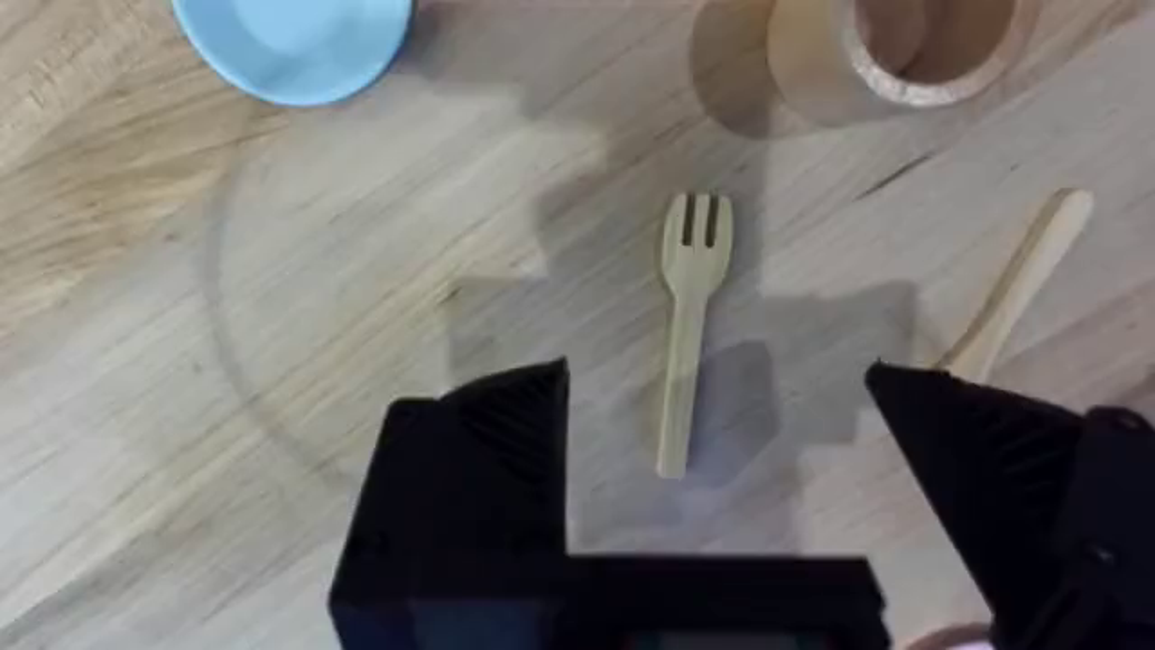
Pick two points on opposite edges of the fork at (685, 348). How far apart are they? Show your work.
Real span ≈ 11.5 cm
Opposite edges: (671, 478), (702, 194)
Span in the image = √((702 - 671)² + (478 - 194)²) = 286 px
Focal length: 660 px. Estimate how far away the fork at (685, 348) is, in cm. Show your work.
Depth = focal length · real span / span in the image = 660 · 11.5 / 286 = 26.5 cm
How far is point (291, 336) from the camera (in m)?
0.256
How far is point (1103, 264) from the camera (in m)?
0.257
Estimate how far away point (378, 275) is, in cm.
25.1
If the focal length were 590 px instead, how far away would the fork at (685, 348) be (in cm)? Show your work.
Depth = focal length · real span / span in the image = 590 · 11.5 / 286 = 23.7 cm
